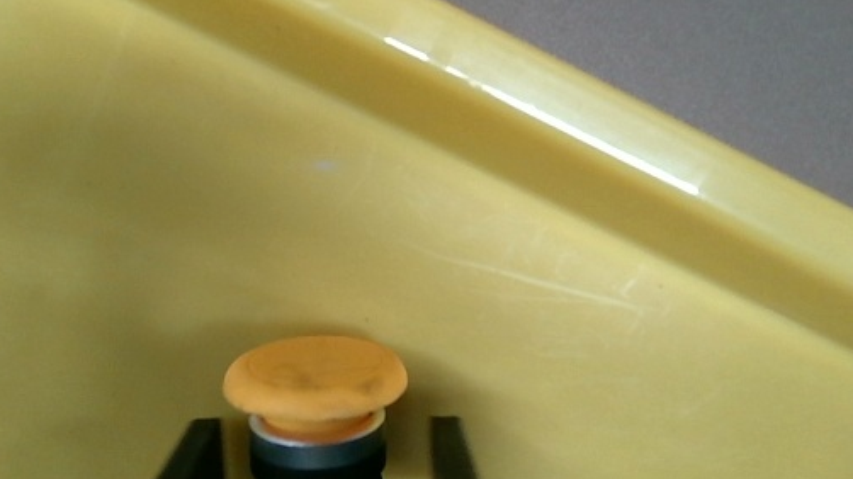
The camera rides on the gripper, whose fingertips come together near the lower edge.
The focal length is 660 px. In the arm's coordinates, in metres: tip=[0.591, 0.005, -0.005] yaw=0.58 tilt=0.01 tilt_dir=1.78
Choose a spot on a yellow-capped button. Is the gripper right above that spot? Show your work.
Yellow-capped button: at (316, 401)
Where the gripper would land: (325, 456)
Offset right in the image ≈ 0.001 m
Offset up in the image ≈ 0.028 m
Image right, in the arm's axes = (cos(yaw), sin(yaw)) = (cos(0.58), sin(0.58)) = (0.836, 0.548)
Image up, in the arm's axes = (-sin(yaw), cos(yaw)) = (-0.548, 0.836)
Move = offset right × image right + offset up × image up = 0.001 × (0.836, 0.548) + 0.028 × (-0.548, 0.836) = (-0.015, 0.024) m
Target = tip + move = (0.591, 0.005) + (-0.015, 0.024) = (0.576, 0.029) m
Distance to move = √((-0.015)² + 0.024²) = 0.028 m
Lined up (within 0.02 m)? 0.028 ≥ 0.02, so no
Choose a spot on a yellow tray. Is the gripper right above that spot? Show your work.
Yellow tray: at (383, 197)
Where the gripper would land: (325, 456)
Offset right in the image ≈ 0.015 m
Offset up in the image ≈ 0.065 m
Image right, in the arm's axes = (cos(yaw), sin(yaw)) = (cos(0.58), sin(0.58)) = (0.836, 0.548)
Image up, in the arm's axes = (-sin(yaw), cos(yaw)) = (-0.548, 0.836)
Move = offset right × image right + offset up × image up = 0.015 × (0.836, 0.548) + 0.065 × (-0.548, 0.836) = (-0.023, 0.063) m
Target = tip + move = (0.591, 0.005) + (-0.023, 0.063) = (0.568, 0.068) m
Distance to move = √((-0.023)² + 0.063²) = 0.067 m
Lined up (within 0.02 m)? 0.067 ≥ 0.02, so no
